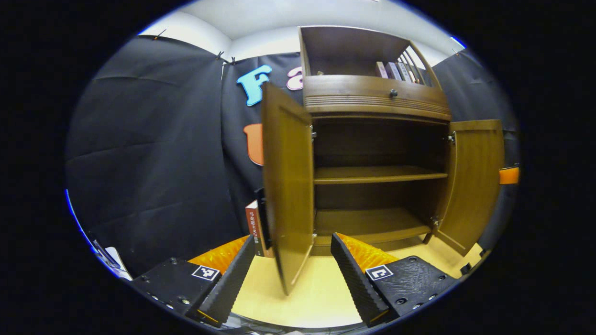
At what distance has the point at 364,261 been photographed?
8.2 centimetres

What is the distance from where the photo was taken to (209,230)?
769mm

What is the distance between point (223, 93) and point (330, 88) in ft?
2.949

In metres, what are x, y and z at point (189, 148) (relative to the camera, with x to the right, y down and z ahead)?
(-0.611, -0.122, 0.702)

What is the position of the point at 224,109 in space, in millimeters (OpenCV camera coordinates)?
(-524, -477, 933)

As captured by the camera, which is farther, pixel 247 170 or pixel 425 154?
pixel 247 170

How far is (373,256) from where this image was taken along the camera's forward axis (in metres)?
0.084

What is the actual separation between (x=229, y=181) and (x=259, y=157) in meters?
0.293

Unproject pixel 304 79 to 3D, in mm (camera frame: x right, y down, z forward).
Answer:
(23, -327, 421)

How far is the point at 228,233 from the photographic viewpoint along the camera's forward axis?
2.953ft

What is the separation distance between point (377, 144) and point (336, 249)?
2.654 ft

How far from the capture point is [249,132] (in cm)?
96.5

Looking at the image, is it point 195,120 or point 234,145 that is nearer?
point 195,120

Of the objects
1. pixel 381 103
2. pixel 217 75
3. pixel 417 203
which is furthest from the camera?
pixel 217 75

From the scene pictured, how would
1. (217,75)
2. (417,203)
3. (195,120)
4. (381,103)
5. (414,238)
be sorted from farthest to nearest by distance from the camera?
(217,75) > (195,120) > (417,203) > (414,238) > (381,103)

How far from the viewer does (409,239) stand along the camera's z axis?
54.2 cm

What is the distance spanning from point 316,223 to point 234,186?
63.9 centimetres

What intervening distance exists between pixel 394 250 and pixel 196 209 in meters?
1.063

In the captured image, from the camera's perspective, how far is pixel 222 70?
0.895 meters

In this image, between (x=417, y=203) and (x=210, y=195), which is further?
(x=210, y=195)

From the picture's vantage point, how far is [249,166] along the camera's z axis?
3.263 feet

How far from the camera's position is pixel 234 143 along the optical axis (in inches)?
37.93

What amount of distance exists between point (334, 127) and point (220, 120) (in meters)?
0.738
